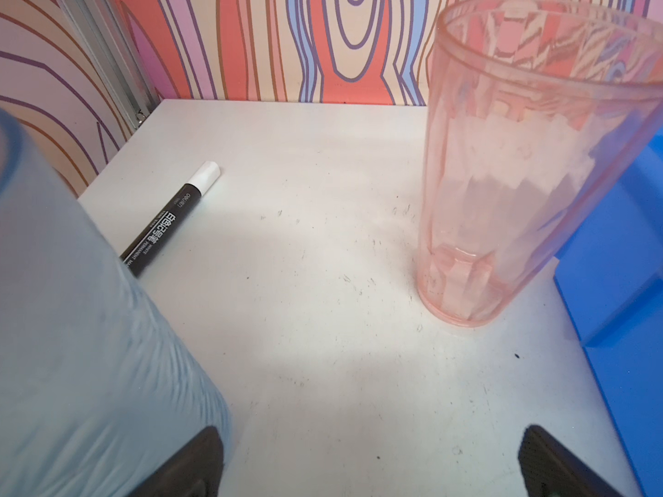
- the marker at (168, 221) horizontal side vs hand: left
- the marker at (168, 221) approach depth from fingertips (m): 0.159
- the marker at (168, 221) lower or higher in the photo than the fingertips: higher
